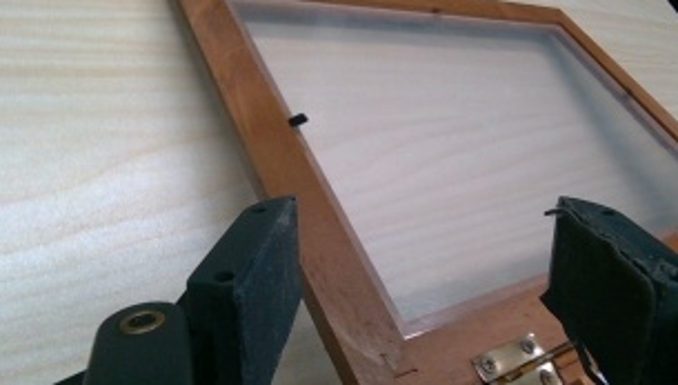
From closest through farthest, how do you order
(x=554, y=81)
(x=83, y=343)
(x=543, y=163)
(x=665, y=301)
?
1. (x=665, y=301)
2. (x=83, y=343)
3. (x=543, y=163)
4. (x=554, y=81)

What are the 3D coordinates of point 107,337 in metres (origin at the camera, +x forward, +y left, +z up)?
(0.064, 0.029, -0.019)

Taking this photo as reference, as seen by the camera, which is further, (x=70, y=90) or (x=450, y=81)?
(x=450, y=81)

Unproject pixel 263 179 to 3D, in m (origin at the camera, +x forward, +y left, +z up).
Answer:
(0.143, 0.021, 0.004)

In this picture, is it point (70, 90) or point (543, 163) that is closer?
point (70, 90)

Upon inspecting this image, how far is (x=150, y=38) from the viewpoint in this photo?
19.7 cm

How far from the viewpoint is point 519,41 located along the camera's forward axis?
0.314 m

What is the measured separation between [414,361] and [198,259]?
78mm

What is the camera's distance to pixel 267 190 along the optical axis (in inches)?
5.51

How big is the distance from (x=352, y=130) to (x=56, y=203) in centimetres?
11.3

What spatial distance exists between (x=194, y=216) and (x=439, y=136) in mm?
123

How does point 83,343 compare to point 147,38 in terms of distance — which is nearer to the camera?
point 83,343

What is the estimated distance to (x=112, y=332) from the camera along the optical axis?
0.065m

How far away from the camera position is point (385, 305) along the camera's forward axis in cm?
12.5

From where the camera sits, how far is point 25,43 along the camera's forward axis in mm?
176

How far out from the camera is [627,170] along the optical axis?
275 mm

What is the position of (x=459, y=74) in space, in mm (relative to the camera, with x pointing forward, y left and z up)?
(267, -68, 66)

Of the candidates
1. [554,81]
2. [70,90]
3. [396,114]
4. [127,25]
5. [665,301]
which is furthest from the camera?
[554,81]

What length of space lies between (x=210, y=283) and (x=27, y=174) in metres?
0.114

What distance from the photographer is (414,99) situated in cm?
24.1

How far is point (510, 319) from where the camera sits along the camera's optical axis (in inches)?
5.24

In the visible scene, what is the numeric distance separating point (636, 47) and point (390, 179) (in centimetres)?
31.8

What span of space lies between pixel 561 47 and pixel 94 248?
0.318 metres
